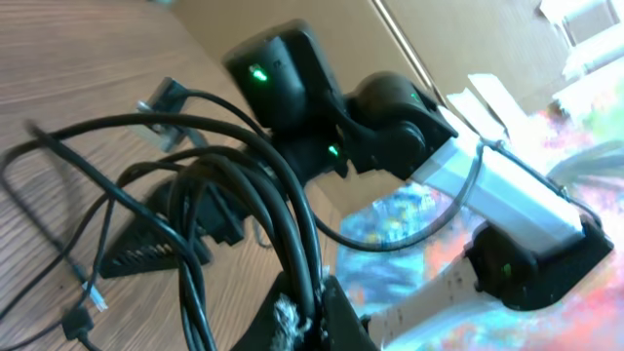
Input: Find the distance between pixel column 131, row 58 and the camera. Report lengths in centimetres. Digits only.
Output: 61.3
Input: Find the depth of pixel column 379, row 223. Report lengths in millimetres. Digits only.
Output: 1071
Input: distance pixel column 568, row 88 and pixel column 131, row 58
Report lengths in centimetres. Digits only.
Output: 102.1
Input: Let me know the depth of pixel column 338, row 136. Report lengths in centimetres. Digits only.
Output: 24.9
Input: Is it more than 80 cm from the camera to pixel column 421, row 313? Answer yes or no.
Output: no
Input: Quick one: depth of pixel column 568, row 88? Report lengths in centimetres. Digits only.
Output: 79.5
